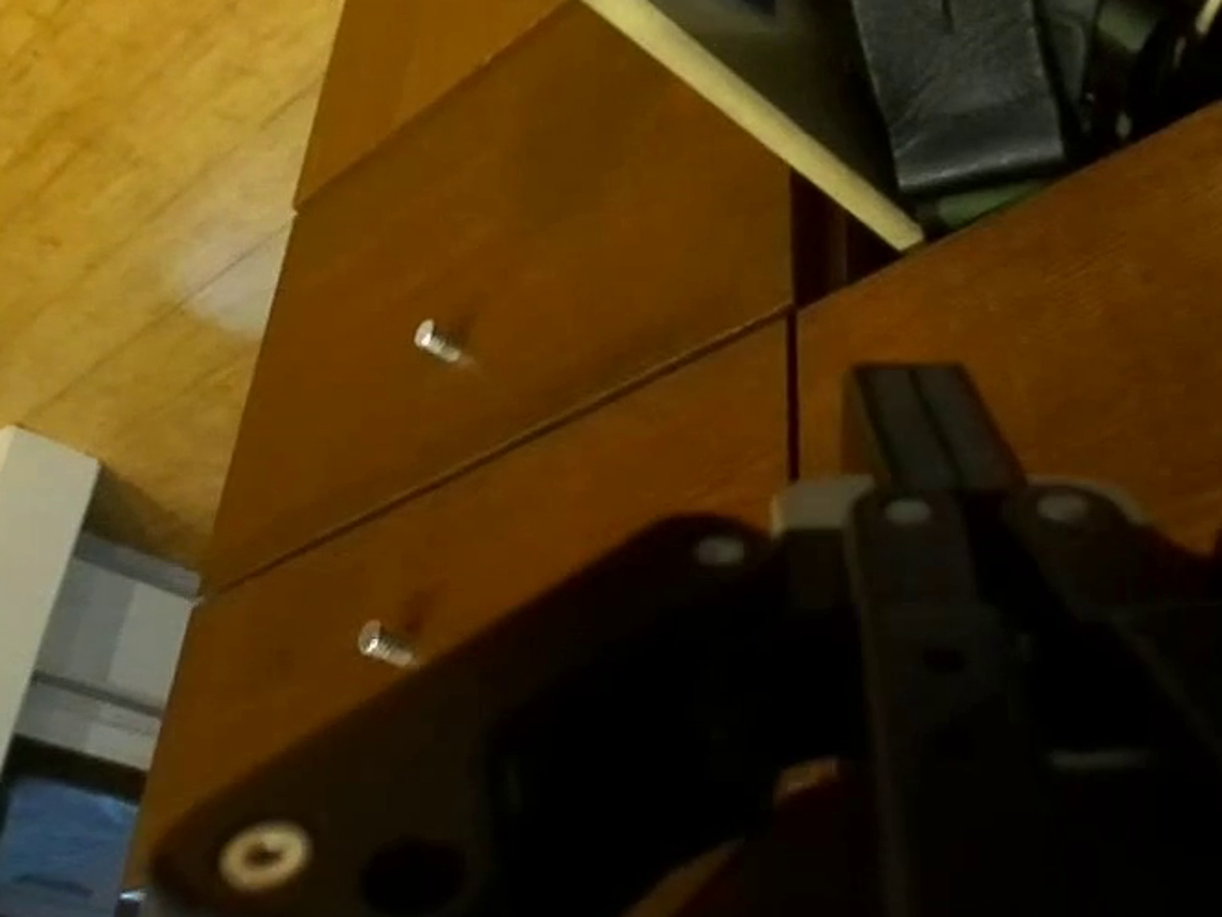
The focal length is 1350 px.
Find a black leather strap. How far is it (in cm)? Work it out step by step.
Position in the image: (959, 30)
Edges: (863, 61), (1039, 10)
Size in pixels = √((1039 - 863)² + (61 - 10)²) = 183 px
Physical size ≈ 4.9 cm
Distance from the camera = focal length × physical size / size in pixels = 1350 × 4.9 / 183 = 36.1 cm
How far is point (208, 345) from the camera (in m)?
2.204
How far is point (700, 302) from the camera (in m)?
0.435
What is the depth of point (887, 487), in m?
0.135
